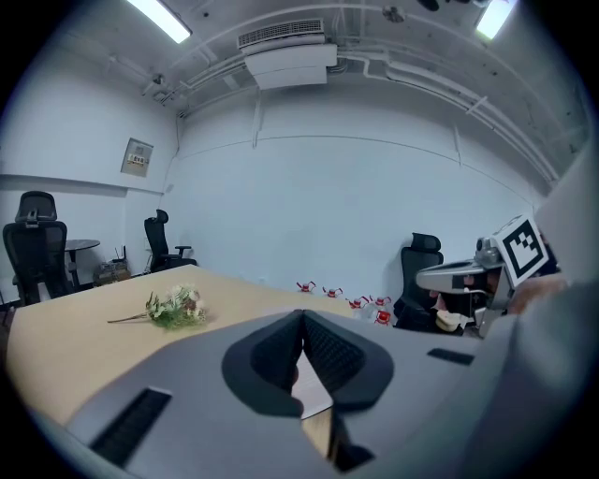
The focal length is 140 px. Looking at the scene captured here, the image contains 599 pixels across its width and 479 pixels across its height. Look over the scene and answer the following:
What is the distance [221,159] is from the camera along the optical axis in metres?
1.634

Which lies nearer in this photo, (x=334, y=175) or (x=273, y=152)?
(x=334, y=175)

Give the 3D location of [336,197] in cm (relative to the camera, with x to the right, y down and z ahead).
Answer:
(37.6, -43.3, 136.6)

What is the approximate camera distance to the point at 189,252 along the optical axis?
6.084 feet

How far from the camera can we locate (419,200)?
118.5 centimetres

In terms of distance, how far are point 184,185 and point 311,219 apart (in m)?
2.083

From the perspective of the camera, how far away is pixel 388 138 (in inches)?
47.36

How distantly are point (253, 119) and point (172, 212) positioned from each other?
1.959 metres

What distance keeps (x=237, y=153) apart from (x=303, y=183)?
1.013 metres

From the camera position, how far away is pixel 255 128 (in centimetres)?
148.4

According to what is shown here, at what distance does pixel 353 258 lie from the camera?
4.495ft

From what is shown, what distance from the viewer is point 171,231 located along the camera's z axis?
193.0 cm

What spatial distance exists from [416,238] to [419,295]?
1.743 ft

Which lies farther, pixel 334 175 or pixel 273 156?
pixel 273 156

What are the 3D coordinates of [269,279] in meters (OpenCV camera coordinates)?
(-0.348, 0.448, 1.583)

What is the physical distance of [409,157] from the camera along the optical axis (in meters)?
1.171

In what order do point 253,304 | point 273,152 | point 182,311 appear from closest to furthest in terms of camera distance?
point 182,311 → point 253,304 → point 273,152

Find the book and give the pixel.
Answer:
[314,384]
